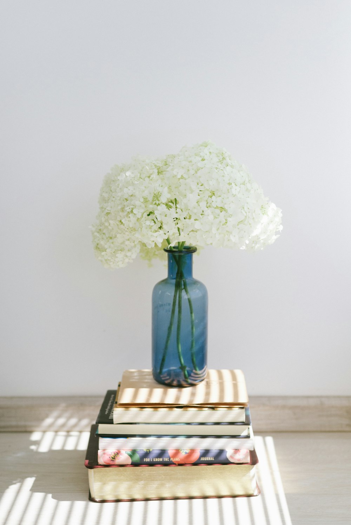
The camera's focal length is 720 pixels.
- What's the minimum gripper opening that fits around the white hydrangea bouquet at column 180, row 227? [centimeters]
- 22.8 cm
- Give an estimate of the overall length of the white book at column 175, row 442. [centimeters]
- 20.6 cm
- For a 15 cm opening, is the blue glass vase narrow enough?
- Yes
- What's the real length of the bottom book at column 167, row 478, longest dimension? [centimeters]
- 22.4 cm
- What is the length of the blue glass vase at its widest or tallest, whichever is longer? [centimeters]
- 19.2 cm
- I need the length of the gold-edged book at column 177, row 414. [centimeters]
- 17.9 cm
